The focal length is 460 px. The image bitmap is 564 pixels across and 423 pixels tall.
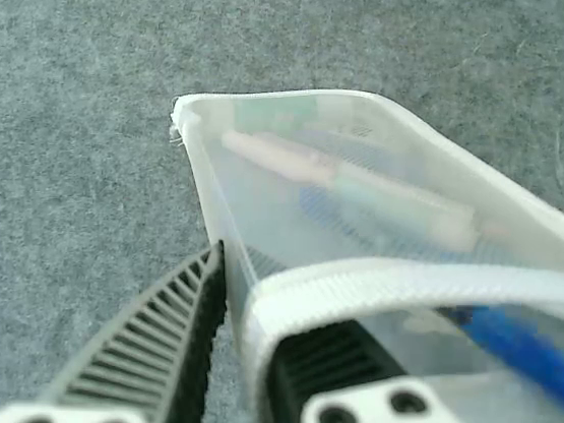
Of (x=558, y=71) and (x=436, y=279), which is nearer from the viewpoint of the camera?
(x=436, y=279)

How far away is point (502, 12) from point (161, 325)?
0.284 m

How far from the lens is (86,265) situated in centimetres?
25.7

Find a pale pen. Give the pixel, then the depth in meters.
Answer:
(288,158), 0.248 meters

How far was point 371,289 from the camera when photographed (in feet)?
0.356

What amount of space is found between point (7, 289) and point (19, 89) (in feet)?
0.387

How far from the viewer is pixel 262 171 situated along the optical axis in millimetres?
242

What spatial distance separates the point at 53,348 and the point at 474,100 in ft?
0.913

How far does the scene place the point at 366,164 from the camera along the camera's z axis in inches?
9.85

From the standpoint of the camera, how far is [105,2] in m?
0.284

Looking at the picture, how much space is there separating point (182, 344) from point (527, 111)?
25.8cm

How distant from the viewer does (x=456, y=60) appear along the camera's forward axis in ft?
0.912

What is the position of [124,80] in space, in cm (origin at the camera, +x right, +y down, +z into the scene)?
(-9.5, -7.9, 27.6)

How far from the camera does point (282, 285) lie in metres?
0.110

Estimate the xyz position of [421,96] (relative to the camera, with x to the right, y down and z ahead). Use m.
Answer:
(0.083, -0.069, 0.274)

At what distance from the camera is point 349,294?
0.350 feet

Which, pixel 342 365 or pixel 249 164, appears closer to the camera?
pixel 342 365
